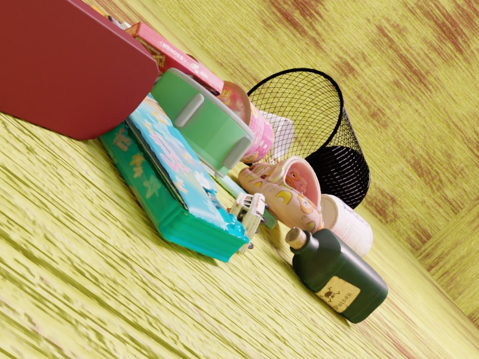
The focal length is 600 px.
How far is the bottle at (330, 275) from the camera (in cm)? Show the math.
Endpoints: (288, 231), (375, 309)
Physical size ≈ 13.0 cm
Size in pixels = √((375 - 288)² + (309 - 231)²) = 117 px
Depth = focal length · physical size / size in pixels = 600 · 13.0 / 117 = 66.7 cm
